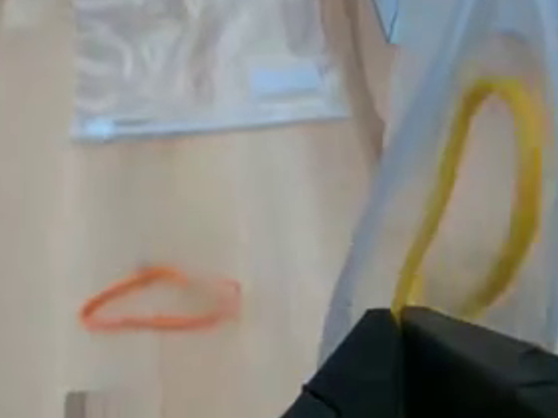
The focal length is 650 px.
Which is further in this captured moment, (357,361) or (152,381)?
(152,381)

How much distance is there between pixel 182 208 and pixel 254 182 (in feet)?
0.14

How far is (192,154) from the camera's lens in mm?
382

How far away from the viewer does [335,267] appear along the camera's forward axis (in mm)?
351

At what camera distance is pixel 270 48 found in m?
0.42

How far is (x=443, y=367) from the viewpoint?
0.258 ft

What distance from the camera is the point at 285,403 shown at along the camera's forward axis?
12.39 inches

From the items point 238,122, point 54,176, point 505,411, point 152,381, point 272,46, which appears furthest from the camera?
point 272,46

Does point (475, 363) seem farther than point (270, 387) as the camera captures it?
No

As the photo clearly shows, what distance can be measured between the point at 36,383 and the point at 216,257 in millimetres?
106

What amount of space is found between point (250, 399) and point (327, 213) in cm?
11.2

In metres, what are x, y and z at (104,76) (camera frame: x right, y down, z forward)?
(-0.105, -0.081, 0.406)

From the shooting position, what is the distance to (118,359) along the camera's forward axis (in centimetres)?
32.2

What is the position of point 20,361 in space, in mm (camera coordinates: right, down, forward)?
(-123, 74, 319)

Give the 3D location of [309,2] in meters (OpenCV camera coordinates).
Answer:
(0.022, -0.142, 0.448)

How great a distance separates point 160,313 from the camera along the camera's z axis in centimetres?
33.4

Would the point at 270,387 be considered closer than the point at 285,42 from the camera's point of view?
Yes

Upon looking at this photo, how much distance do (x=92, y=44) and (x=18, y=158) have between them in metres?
0.09

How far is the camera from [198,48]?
0.42 meters

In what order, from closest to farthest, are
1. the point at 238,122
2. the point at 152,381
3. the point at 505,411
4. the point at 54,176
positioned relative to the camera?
1. the point at 505,411
2. the point at 152,381
3. the point at 54,176
4. the point at 238,122

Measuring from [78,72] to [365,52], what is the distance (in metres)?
0.18

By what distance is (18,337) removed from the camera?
1.066 feet

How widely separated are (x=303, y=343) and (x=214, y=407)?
5.4 centimetres
